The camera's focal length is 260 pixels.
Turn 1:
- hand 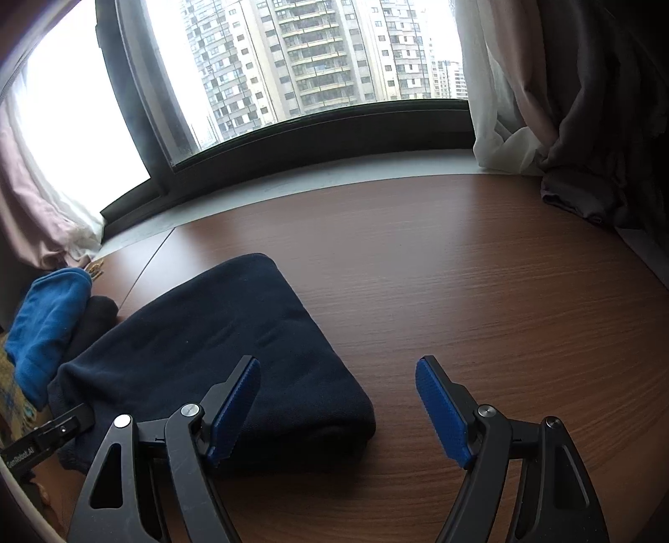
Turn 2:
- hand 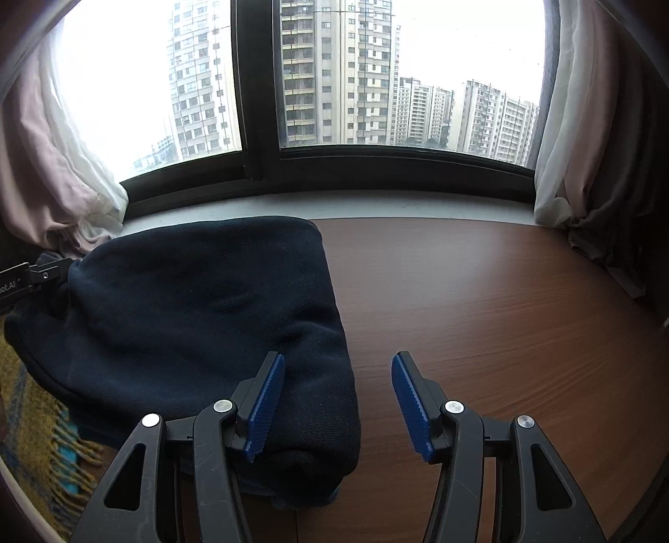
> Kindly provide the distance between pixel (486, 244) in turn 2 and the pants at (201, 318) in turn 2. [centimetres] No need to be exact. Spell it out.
forty-five centimetres
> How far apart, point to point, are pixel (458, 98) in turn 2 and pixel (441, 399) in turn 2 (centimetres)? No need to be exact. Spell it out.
sixty-four centimetres
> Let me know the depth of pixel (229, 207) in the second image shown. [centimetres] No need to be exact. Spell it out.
fifty centimetres
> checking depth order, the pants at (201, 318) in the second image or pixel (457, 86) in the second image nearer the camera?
the pants at (201, 318) in the second image
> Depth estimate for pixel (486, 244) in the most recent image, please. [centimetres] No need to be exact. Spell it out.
forty-one centimetres
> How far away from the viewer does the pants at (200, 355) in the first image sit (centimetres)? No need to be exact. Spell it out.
fifteen centimetres
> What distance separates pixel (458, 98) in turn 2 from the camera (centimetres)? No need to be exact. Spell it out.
forty-three centimetres
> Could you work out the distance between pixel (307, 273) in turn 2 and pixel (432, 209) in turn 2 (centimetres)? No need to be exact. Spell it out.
forty-three centimetres
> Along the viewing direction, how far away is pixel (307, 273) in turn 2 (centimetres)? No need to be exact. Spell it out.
sixteen centimetres
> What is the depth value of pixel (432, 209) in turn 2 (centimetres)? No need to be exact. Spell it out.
forty-nine centimetres
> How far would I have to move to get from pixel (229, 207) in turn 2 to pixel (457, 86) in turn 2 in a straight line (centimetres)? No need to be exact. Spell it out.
fifty-nine centimetres
